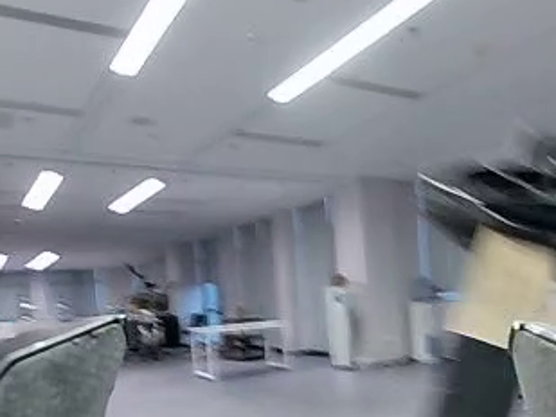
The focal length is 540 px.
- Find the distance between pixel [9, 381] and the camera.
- roughly 68 mm
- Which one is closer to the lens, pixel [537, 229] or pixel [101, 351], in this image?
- pixel [101, 351]
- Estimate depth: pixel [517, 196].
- roughly 200 mm
